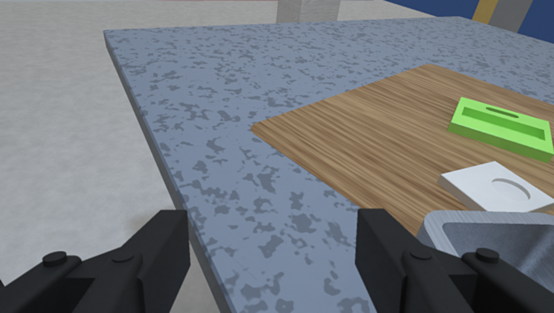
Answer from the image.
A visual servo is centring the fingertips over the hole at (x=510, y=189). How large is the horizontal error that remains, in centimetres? 23 cm.
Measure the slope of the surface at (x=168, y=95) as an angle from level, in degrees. 0 degrees.
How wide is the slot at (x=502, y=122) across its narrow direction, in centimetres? 3 cm.
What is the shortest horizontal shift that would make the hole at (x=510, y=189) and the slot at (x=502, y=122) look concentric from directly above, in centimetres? 13 cm.
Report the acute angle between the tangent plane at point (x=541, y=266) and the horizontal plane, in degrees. 90 degrees.
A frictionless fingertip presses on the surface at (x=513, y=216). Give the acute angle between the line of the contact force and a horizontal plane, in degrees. 90 degrees.
